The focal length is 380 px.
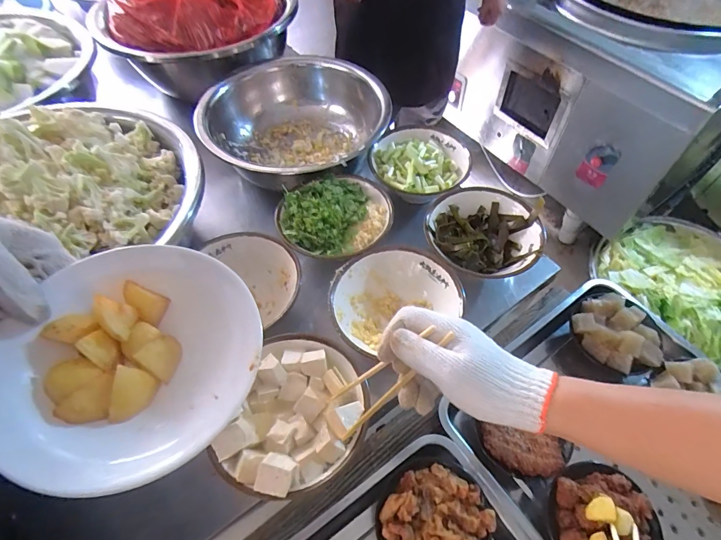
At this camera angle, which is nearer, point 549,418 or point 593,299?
point 549,418

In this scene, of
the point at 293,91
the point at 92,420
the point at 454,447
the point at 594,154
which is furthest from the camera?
the point at 594,154

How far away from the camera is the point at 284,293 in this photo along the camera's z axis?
582 mm

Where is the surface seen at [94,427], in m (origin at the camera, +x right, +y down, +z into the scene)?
(-0.178, 0.106, 0.265)

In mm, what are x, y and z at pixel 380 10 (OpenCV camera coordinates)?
(64, -734, 1118)

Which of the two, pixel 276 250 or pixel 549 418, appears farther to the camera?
pixel 276 250

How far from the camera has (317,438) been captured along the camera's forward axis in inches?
16.93

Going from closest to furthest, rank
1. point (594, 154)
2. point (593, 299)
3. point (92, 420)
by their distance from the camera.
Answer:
point (92, 420) < point (593, 299) < point (594, 154)

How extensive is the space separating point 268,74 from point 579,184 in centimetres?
112.2

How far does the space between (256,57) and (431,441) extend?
0.79 meters

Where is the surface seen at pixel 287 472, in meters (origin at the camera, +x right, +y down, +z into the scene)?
(-0.073, 0.208, 0.387)

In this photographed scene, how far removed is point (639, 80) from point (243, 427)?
1.30 m

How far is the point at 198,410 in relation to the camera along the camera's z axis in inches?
10.60

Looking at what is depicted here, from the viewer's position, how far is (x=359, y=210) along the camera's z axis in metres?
0.62

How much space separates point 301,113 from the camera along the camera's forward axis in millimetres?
849

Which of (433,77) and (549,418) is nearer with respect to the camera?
(549,418)

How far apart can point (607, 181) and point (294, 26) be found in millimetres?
1364

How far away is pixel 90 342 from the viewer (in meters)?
0.28

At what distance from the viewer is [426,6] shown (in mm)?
1133

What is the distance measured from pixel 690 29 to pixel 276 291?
1.41 metres

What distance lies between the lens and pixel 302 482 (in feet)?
1.32

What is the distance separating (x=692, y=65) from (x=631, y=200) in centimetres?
42.5

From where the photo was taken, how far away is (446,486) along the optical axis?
1.468ft
